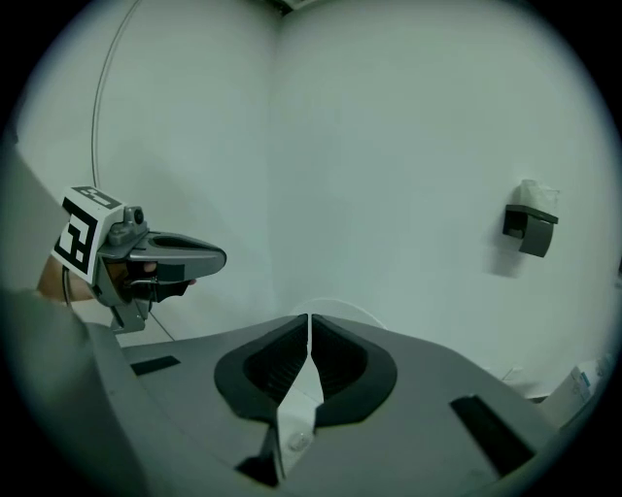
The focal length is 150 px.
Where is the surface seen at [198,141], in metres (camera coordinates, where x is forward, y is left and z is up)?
(0.404, 0.430, 0.397)

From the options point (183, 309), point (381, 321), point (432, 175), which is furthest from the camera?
point (381, 321)

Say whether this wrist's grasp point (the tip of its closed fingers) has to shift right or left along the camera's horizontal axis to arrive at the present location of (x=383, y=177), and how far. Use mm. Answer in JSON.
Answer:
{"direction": "right", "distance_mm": 256}

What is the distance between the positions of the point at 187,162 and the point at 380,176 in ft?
2.289

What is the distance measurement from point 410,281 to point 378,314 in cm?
21.4

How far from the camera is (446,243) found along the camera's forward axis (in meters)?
0.389

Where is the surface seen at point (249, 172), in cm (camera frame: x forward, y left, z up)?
(63.2, 30.1, 35.2)

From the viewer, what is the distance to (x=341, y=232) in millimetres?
591

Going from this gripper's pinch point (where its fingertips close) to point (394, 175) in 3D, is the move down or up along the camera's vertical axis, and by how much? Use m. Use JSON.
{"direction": "up", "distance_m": 0.293}

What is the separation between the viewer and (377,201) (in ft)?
1.604

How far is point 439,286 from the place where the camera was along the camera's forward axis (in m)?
0.424

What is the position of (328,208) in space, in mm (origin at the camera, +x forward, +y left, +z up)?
(597, -66, 155)

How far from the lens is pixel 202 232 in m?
0.498

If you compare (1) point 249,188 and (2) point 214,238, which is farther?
(1) point 249,188

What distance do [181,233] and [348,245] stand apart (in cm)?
64.4

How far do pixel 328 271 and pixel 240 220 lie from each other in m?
0.474

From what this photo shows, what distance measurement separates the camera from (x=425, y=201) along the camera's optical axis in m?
0.402

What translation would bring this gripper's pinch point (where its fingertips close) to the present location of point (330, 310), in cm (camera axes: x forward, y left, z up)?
(60.2, -10.3, -27.7)

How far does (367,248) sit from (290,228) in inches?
15.25

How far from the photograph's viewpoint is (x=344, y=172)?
524 millimetres

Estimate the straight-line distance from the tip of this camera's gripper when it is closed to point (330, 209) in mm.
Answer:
534

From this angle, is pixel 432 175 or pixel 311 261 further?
pixel 311 261

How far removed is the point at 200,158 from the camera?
1.417 feet

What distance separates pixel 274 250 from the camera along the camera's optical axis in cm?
83.3

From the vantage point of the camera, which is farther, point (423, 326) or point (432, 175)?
point (423, 326)

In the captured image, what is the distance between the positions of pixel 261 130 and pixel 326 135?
36.7cm

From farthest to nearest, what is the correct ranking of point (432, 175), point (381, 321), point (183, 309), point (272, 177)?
1. point (272, 177)
2. point (381, 321)
3. point (183, 309)
4. point (432, 175)
